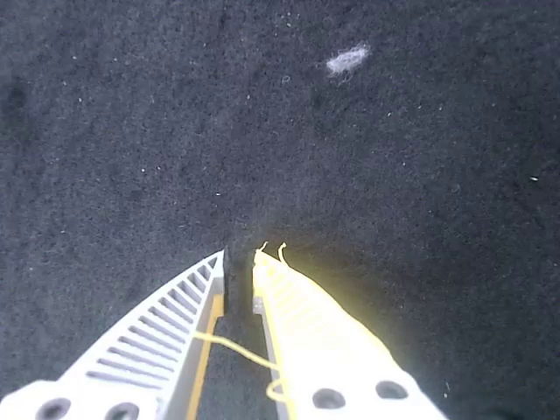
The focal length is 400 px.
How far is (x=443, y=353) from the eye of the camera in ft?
0.421

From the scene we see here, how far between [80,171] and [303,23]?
0.303 feet

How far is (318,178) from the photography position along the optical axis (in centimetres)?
13.4

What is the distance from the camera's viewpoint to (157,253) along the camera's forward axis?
0.136 m

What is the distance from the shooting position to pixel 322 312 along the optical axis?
0.097 meters

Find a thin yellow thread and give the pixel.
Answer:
(232,346)

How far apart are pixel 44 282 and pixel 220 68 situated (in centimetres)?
9.6

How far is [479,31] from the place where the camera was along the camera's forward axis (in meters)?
0.133

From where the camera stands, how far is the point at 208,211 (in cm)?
13.6

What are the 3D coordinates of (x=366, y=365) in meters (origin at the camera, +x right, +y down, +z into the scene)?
(0.019, 0.032, 0.080)

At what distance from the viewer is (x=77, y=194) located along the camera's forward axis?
0.456 feet

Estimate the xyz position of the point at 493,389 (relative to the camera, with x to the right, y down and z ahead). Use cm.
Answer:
(7.2, 5.9, 12.7)

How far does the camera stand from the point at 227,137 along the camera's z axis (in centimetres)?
13.6

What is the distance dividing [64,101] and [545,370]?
18.4 centimetres

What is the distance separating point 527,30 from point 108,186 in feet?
0.493
